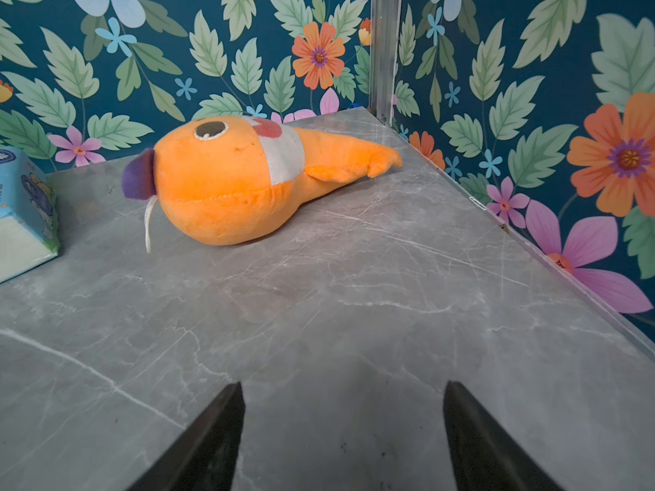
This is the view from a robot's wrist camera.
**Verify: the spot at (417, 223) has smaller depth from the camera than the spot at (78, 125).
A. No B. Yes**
B

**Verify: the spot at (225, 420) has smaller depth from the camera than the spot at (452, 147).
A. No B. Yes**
B

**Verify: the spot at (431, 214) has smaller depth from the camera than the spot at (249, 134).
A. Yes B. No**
B

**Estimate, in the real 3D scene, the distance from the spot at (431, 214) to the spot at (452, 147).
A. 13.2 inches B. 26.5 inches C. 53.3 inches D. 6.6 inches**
D

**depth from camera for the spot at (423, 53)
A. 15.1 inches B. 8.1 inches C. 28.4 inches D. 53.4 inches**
A

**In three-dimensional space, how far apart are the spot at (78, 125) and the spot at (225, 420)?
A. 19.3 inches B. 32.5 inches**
A

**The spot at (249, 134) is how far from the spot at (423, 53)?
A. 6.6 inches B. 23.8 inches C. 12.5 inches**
C

